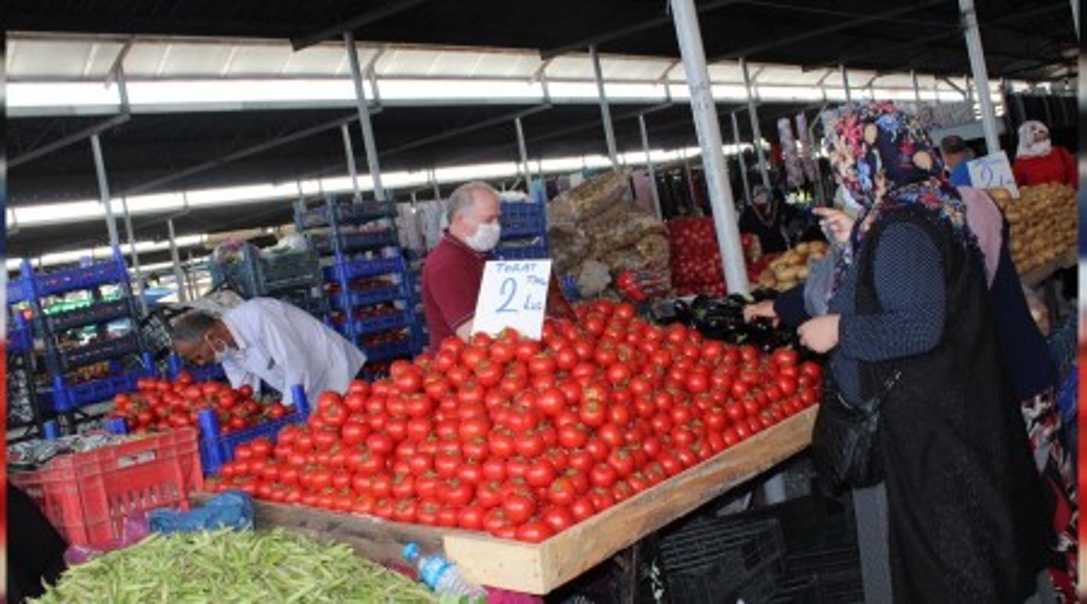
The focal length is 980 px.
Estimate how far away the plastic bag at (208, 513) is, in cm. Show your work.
Edges: (147, 516), (254, 510)
Actual size: about 34.2 cm
Apparent size = sqrt((254 - 147)^2 + (516 - 510)^2) = 107 px
Depth = focal length * actual size / apparent size = 980 * 34.2 / 107 = 313.2 cm
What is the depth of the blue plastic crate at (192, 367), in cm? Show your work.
Edges: (166, 364), (226, 377)
Actual size: about 40.4 cm
Apparent size = sqrt((226 - 166)^2 + (377 - 364)^2) = 61 px
Depth = focal length * actual size / apparent size = 980 * 40.4 / 61 = 649.0 cm
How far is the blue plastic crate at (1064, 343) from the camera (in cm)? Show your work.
Edges: (1063, 318), (1063, 381)
Actual size: about 23.9 cm
Apparent size = 381 - 318 = 63 px
Depth = focal length * actual size / apparent size = 980 * 23.9 / 63 = 371.8 cm
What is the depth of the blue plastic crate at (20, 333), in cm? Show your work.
Edges: (19, 312), (20, 353)
Actual size: about 27.2 cm
Apparent size = sqrt((20 - 19)^2 + (353 - 312)^2) = 41 px
Depth = focal length * actual size / apparent size = 980 * 27.2 / 41 = 650.1 cm
